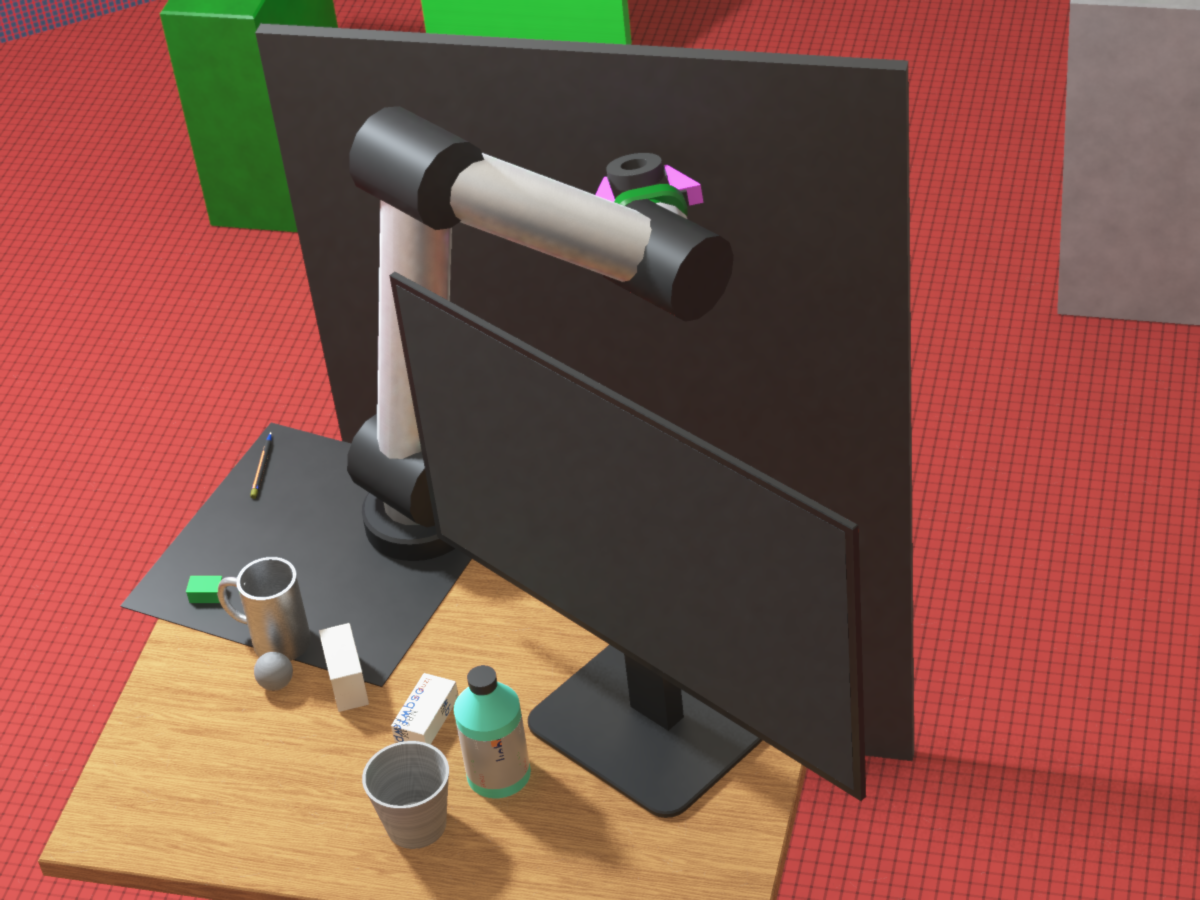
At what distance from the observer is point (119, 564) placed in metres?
4.117

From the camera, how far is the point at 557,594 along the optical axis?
2671 millimetres

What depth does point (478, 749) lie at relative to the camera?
8.537ft

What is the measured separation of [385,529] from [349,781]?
1.143 feet

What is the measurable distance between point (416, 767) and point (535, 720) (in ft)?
0.508

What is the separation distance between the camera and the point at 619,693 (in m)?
2.732

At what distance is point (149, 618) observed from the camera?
401.8cm

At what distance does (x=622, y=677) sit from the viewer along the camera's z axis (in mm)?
2749

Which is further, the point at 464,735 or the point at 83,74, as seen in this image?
the point at 83,74

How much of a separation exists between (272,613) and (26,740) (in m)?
1.221

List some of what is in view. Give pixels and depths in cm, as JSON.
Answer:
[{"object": "monitor", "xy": [641, 565], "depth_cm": 251.2}, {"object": "box", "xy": [425, 710], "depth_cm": 271.6}]

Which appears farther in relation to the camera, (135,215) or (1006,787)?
(135,215)

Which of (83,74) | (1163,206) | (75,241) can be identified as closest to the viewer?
(1163,206)

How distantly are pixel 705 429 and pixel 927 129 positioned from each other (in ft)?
5.512

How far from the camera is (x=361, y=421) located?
11.327ft

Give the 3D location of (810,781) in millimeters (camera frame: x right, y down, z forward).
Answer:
(304, 479, 3649)

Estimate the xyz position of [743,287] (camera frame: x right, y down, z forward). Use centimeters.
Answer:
(17.8, -20.2, 313.3)

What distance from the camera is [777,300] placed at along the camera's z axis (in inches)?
123.42
